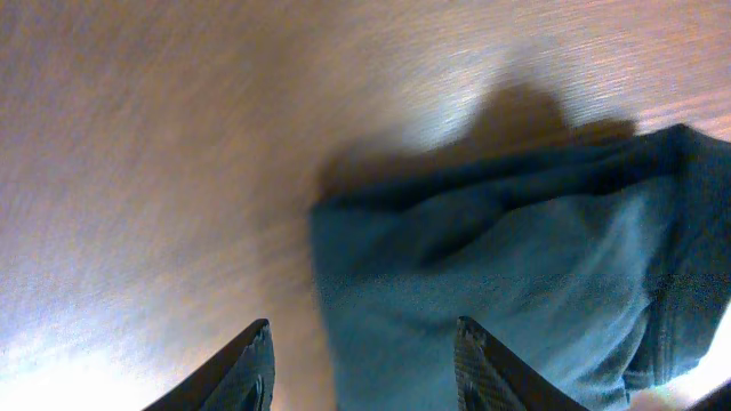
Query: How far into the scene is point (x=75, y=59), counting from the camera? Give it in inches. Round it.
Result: Point (x=75, y=59) appears at a camera distance of 5 in.
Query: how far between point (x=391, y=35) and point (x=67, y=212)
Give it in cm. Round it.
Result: The Euclidean distance from point (x=391, y=35) to point (x=67, y=212) measures 15 cm.
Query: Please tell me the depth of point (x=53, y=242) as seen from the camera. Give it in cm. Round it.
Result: The depth of point (x=53, y=242) is 14 cm.
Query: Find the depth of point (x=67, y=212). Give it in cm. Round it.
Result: The depth of point (x=67, y=212) is 14 cm.
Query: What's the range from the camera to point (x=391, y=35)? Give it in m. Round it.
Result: From where the picture was taken, point (x=391, y=35) is about 0.17 m away.
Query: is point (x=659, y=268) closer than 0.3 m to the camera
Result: yes
